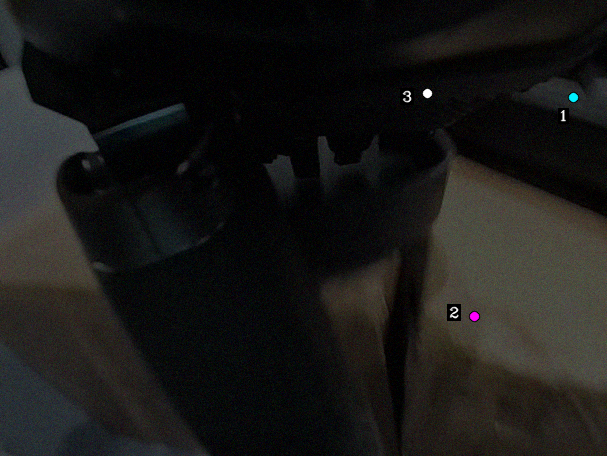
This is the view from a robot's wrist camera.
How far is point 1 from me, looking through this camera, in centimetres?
17.2 cm
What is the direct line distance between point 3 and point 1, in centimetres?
16.2 cm
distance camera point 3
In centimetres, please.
5.6 cm
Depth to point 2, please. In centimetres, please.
11.8 cm
